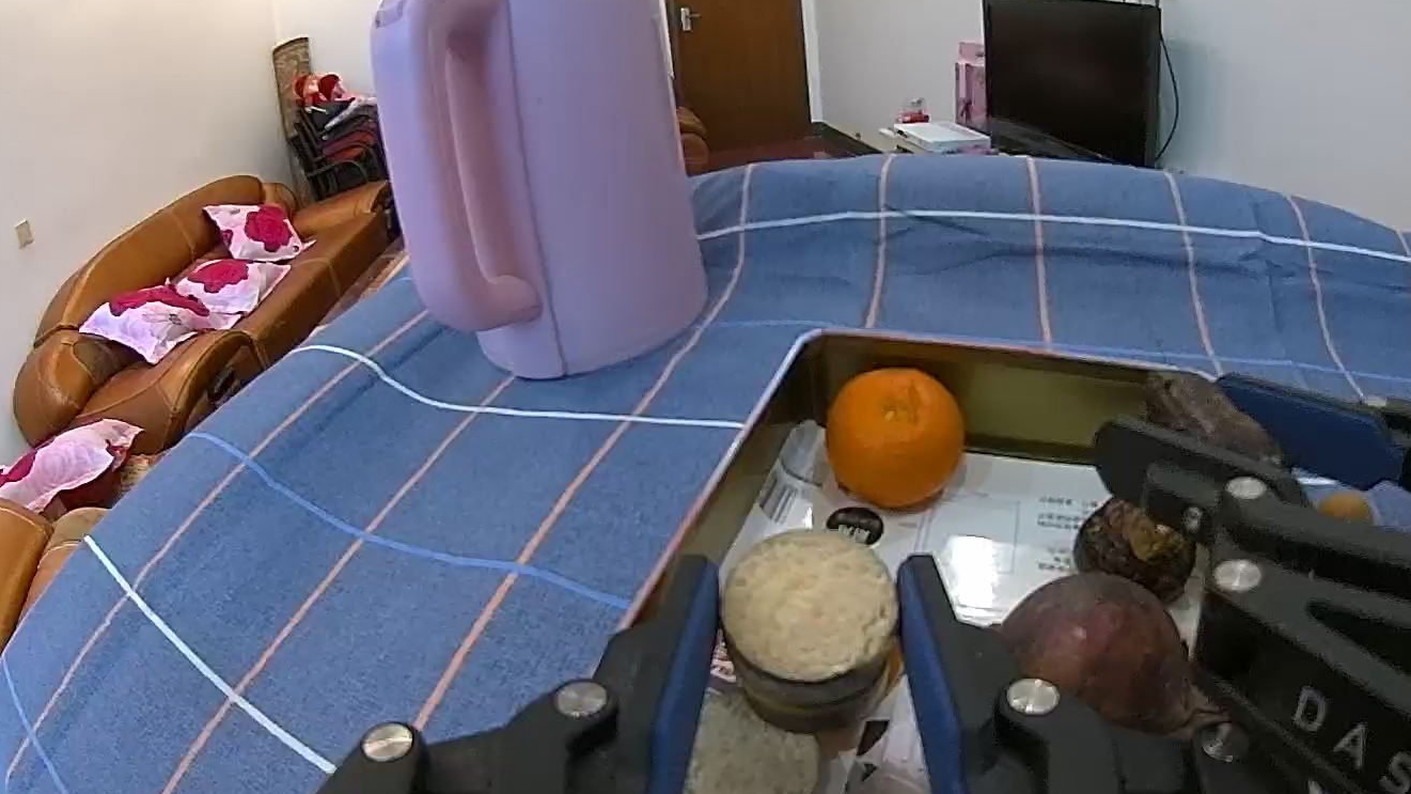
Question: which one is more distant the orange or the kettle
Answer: The kettle

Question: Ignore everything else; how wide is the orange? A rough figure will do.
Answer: 4 cm

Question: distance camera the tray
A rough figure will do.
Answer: 22 cm

